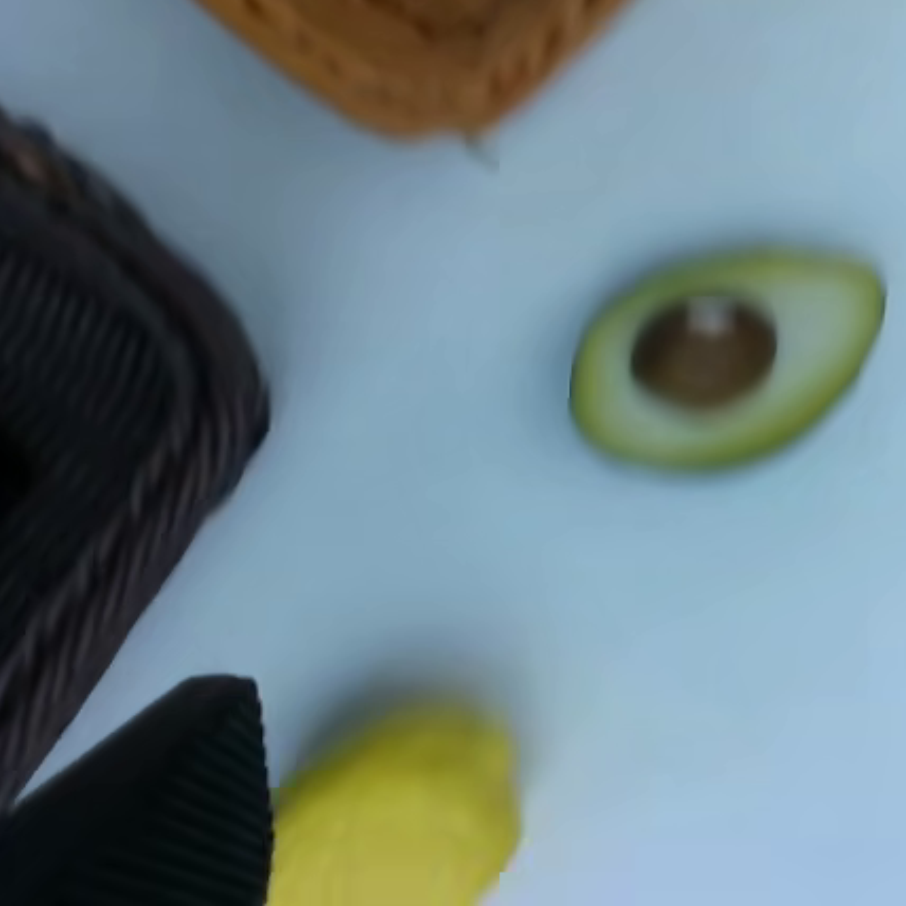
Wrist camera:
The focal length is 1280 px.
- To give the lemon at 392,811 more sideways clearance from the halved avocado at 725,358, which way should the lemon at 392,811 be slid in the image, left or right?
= left
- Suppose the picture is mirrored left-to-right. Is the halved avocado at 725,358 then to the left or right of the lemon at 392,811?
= left
